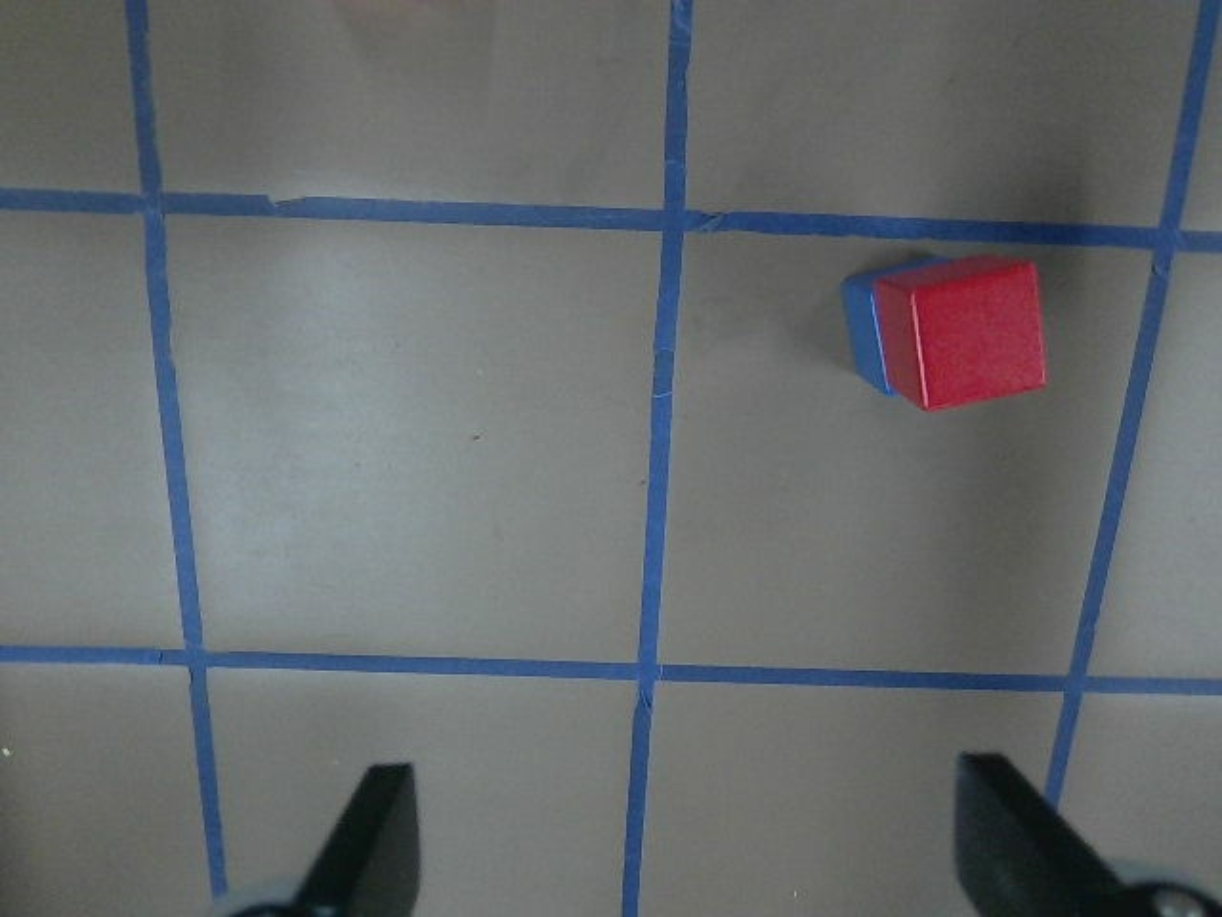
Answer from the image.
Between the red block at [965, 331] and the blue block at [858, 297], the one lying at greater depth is the blue block.
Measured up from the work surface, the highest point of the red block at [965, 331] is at 4 inches.
